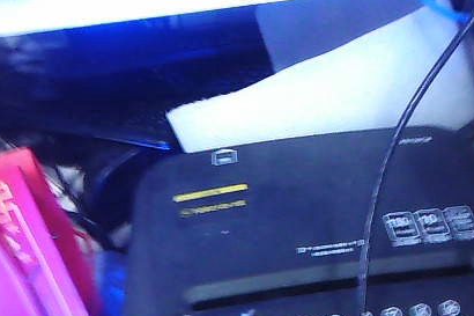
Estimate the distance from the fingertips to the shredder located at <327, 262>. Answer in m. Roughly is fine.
It's 0.34 meters.

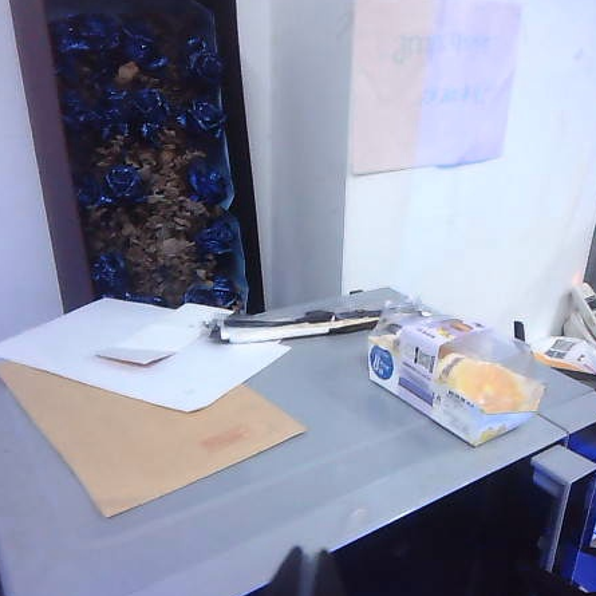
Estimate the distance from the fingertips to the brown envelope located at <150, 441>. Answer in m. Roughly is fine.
It's 0.35 meters.

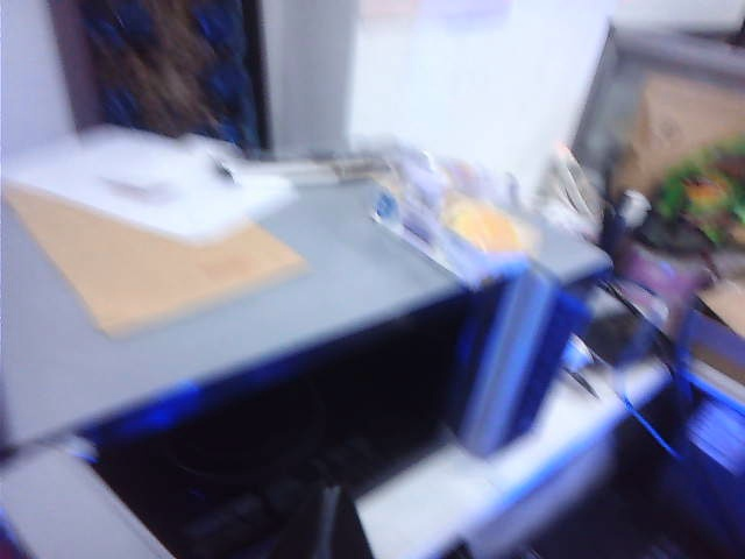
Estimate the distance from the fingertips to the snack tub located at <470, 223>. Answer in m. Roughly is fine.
It's 0.32 meters.

